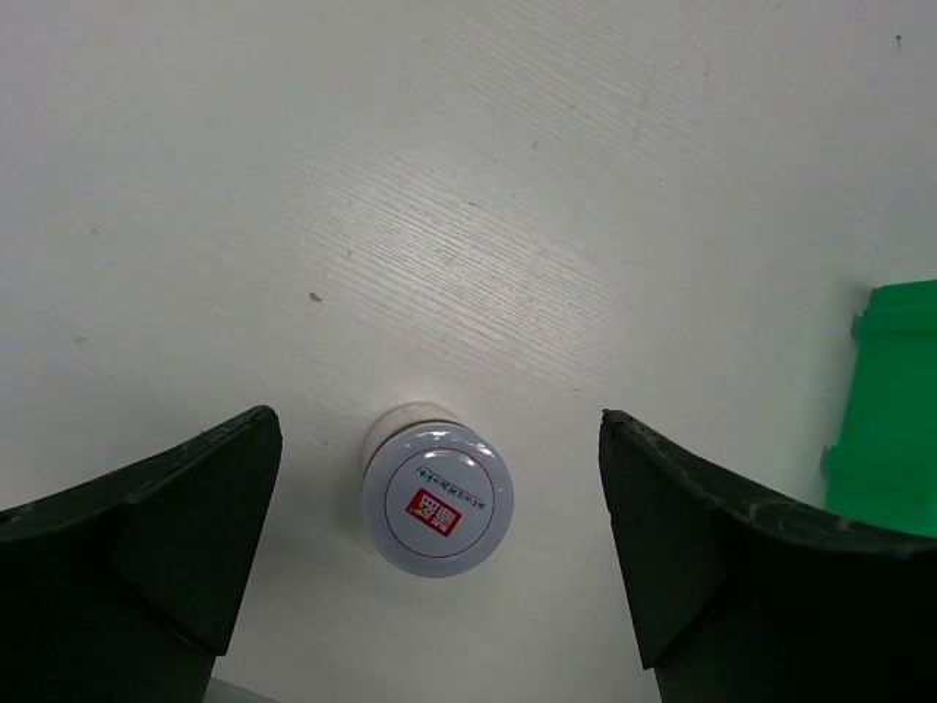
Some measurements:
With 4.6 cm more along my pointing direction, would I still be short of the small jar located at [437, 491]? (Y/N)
N

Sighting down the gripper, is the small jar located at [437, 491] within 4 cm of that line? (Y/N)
N

